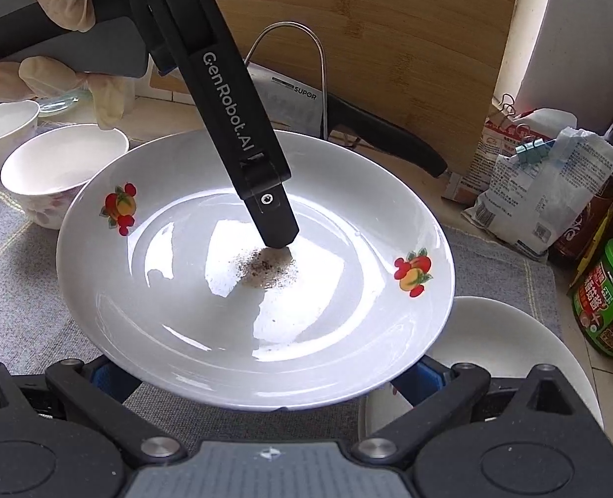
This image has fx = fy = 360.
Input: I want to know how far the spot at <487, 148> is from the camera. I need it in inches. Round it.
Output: 14 inches.
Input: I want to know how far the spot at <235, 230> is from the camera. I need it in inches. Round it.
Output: 7 inches.
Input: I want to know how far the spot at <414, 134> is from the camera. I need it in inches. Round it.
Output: 13 inches.
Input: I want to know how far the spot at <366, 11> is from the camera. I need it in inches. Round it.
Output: 12 inches.
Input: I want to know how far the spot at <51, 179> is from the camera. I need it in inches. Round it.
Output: 11 inches.
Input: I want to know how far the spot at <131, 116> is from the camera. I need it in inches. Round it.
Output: 16 inches.
